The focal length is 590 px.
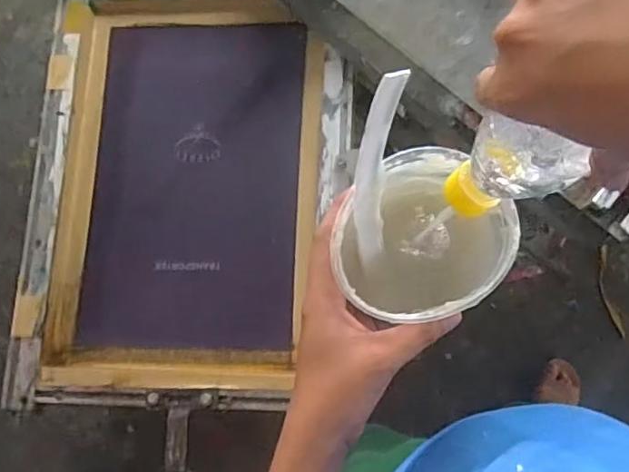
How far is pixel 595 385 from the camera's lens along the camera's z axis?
1261mm

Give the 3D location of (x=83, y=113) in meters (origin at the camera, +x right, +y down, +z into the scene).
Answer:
(-0.288, -0.158, 0.780)

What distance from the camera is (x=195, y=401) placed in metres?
0.69

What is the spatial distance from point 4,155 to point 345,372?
55.67 inches

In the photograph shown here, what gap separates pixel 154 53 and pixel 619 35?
2.248 ft

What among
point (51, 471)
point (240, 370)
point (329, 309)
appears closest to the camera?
point (329, 309)

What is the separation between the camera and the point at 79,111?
778 mm

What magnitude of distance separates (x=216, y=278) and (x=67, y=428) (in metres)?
0.87

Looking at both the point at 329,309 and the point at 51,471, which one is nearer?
the point at 329,309

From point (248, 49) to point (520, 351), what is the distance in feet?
3.10

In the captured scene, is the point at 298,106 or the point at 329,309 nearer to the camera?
the point at 329,309

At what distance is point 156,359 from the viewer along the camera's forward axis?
0.73 m

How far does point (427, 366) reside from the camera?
1306 mm

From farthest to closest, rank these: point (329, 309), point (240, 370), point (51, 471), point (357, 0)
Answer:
point (51, 471), point (240, 370), point (357, 0), point (329, 309)

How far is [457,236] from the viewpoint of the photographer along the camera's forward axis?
1.308 feet

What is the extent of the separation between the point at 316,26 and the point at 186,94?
18.6cm

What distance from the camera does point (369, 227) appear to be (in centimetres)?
38.8

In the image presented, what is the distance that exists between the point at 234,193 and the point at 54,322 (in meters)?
0.26

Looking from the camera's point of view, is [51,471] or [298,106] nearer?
[298,106]

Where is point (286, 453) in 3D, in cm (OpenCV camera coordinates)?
(-1.5, 13.0, 36.6)

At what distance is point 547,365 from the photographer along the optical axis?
129.9 cm

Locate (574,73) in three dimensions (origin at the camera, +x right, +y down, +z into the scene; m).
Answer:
(0.090, -0.056, 0.192)

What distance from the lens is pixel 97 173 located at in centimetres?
78.1
